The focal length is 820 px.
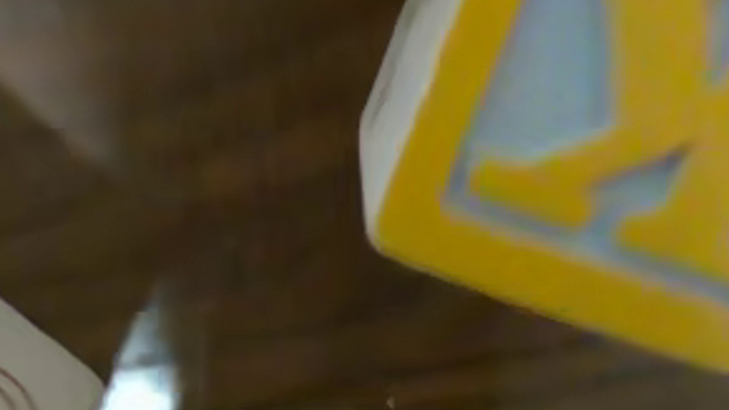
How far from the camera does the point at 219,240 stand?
8.7 cm

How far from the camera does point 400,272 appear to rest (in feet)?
0.291

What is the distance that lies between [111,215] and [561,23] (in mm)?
53

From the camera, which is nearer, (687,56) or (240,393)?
(687,56)

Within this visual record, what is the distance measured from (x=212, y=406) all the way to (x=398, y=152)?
0.168 feet

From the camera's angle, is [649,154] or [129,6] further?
[129,6]

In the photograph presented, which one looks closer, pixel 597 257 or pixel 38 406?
pixel 597 257

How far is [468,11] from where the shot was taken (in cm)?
5.1

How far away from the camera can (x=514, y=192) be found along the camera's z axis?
0.054 meters

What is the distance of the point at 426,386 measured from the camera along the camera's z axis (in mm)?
93

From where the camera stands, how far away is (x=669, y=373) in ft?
0.307

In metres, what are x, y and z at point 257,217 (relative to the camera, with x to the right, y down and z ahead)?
(-0.011, 0.001, 0.086)

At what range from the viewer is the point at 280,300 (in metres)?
0.089

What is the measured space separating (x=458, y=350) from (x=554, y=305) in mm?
36

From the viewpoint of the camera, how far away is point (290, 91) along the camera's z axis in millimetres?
83

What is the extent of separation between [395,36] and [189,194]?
0.027 m

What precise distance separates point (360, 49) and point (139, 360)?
0.139ft

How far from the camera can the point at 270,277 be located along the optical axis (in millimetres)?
88

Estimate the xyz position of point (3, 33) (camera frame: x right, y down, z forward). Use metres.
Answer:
(-0.036, -0.017, 0.080)

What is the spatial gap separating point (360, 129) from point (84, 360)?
0.041 meters

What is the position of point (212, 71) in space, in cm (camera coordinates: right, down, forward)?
(-1.5, -1.3, 8.2)
